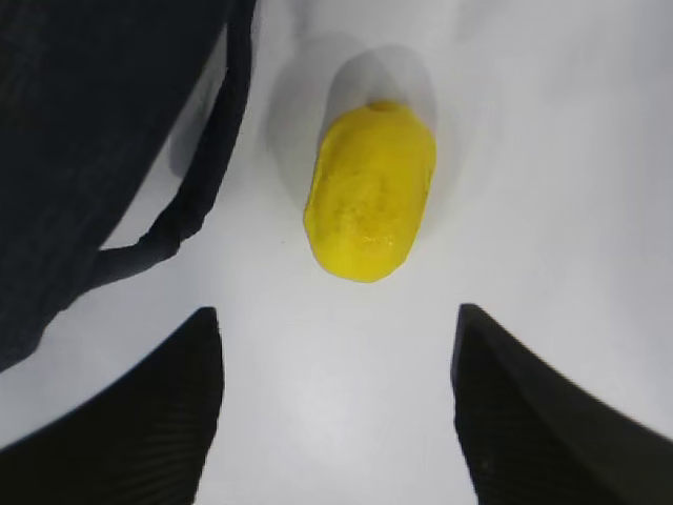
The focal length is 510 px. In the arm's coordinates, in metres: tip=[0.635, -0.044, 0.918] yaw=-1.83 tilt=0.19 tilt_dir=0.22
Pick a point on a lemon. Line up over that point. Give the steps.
Lemon: pixel (371, 189)
Going straight down, the gripper lands at: (348, 245)
Error right in the picture ≈ 0.009 m
Error up in the picture ≈ 0.022 m
Picture right, in the arm's axes = (cos(yaw), sin(yaw)) = (cos(-1.83), sin(-1.83)) = (-0.256, -0.967)
Picture up, in the arm's axes = (-sin(yaw), cos(yaw)) = (0.967, -0.256)
Move = error right · picture right + error up · picture up = 0.009 · (-0.256, -0.967) + 0.022 · (0.967, -0.256) = (0.019, -0.014) m
Goal = tip + move = (0.635, -0.044) + (0.019, -0.014) = (0.654, -0.058) m
Distance to move = √(0.019² + (-0.014)²) = 0.024 m
Lined up before the move (within 0.02 m)? 0.024 ≥ 0.02, so no
